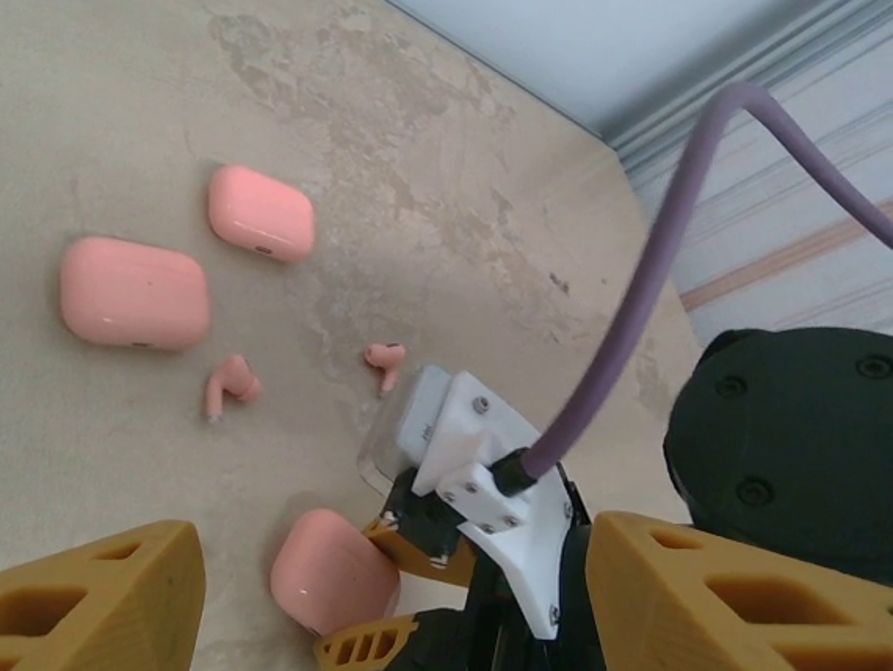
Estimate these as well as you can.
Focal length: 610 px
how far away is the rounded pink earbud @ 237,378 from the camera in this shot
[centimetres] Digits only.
26.9
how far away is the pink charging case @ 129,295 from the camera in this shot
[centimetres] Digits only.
24.1
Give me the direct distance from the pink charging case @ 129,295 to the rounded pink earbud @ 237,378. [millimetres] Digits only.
58
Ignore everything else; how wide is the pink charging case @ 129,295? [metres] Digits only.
0.059
